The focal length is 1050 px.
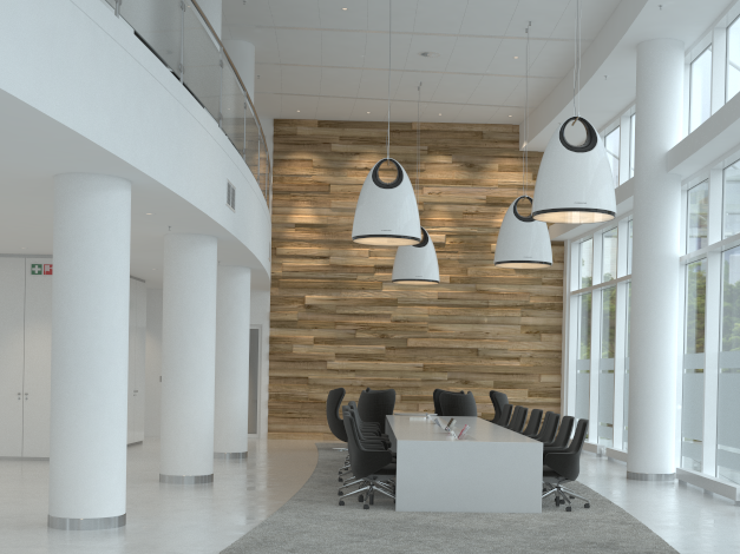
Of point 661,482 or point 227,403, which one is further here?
point 227,403

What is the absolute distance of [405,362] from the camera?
862 inches

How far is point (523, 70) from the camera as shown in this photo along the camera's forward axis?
60.3 feet

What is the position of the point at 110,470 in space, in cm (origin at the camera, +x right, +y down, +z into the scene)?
(-228, 171, 919)

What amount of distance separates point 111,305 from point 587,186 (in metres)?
4.76

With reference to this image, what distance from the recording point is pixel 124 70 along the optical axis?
28.8 ft

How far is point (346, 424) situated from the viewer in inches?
427

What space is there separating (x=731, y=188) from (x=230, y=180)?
250 inches

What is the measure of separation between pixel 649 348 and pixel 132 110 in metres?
8.31

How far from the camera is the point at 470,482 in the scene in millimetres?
10517

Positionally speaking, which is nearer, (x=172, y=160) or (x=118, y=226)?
(x=118, y=226)

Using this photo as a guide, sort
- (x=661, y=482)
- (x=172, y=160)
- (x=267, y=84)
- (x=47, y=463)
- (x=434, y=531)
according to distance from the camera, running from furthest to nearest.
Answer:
(x=267, y=84) → (x=47, y=463) → (x=661, y=482) → (x=172, y=160) → (x=434, y=531)

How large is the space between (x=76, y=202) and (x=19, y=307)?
7.31 meters

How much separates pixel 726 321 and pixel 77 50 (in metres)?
8.96

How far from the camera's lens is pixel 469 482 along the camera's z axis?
10.5 meters

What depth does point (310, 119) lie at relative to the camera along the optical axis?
22.4 meters

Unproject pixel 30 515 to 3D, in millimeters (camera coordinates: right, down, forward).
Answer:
(-3219, 2264, 9894)

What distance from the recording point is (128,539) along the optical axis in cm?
858

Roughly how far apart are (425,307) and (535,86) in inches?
204

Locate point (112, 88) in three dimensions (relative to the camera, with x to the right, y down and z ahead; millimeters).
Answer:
(-2002, -1452, 8483)

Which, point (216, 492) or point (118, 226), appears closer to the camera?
point (118, 226)

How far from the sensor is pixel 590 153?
10.7 meters

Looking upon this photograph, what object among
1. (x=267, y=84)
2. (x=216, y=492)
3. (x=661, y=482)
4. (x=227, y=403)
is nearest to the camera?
(x=216, y=492)
